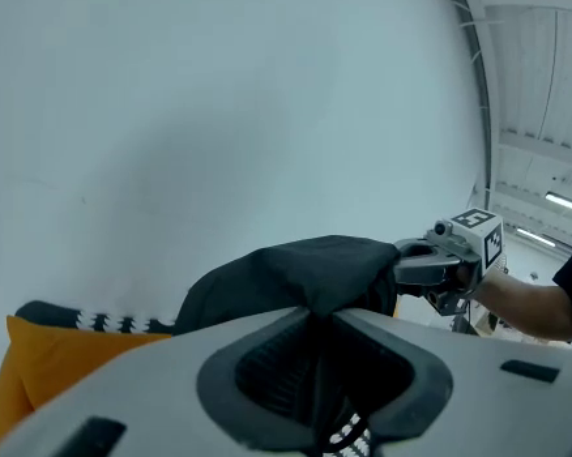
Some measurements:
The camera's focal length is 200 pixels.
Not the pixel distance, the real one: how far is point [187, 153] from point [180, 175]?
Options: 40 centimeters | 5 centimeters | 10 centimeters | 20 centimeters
5 centimeters
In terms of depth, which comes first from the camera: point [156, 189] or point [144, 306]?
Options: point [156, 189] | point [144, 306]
point [156, 189]
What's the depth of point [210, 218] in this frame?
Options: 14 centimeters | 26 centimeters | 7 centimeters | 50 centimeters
50 centimeters
